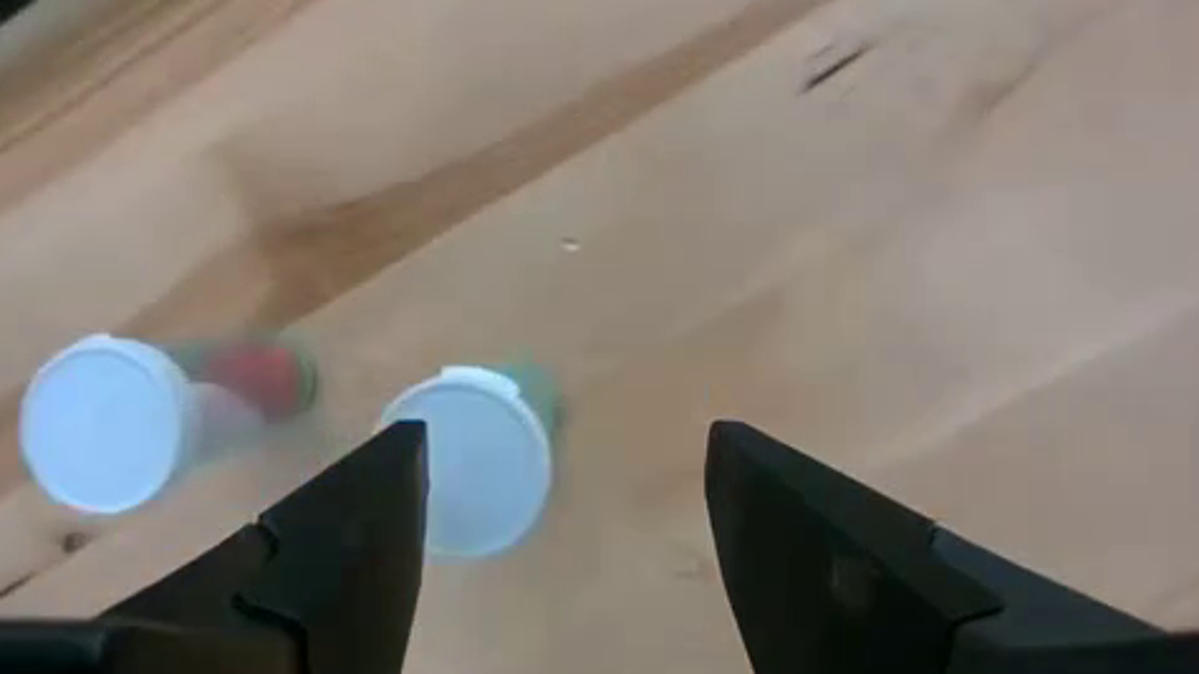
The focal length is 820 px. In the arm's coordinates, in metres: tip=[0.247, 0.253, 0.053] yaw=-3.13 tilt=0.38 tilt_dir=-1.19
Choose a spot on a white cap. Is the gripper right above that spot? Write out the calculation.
White cap: at (488, 450)
Going straight down, the gripper lands at: (598, 413)
Error right in the picture ≈ -0.012 m
Error up in the picture ≈ 0.001 m
Picture right, in the arm's axes = (cos(yaw), sin(yaw)) = (cos(-3.13), sin(-3.13)) = (-1.000, -0.012)
Picture up, in the arm's axes = (-sin(yaw), cos(yaw)) = (0.012, -1.000)
Move = error right × picture right + error up × picture up = -0.012 × (-1.000, -0.012) + 0.001 × (0.012, -1.000) = (0.012, -0.001) m
Goal = tip + move = (0.247, 0.253) + (0.012, -0.001) = (0.259, 0.252) m
Distance to move = √(0.012² + (-0.001)²) = 0.012 m
Lined up (within 0.02 m)? 0.012 < 0.02, so yes
